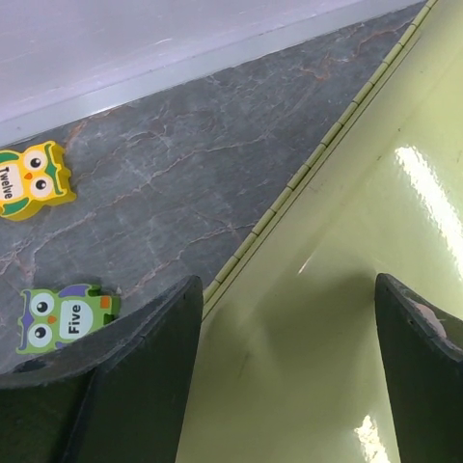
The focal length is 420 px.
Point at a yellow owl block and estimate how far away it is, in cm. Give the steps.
Location: (22, 182)
Edge pixels: (15, 151), (29, 217)
Span in pixels = sqrt((29 - 15)**2 + (217 - 151)**2) = 67 px
Physical span ~ 5.4 cm
Depth = focal length * physical span / span in pixels = 420 * 5.4 / 67 = 33.9 cm
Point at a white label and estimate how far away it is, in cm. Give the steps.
Location: (76, 313)
Edge pixels: (59, 319), (92, 319)
Span in pixels = 92 - 59 = 33 px
Physical span ~ 2.5 cm
Depth = focal length * physical span / span in pixels = 420 * 2.5 / 33 = 31.8 cm
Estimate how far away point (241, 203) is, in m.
0.354
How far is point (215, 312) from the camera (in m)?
0.143
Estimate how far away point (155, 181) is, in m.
0.353
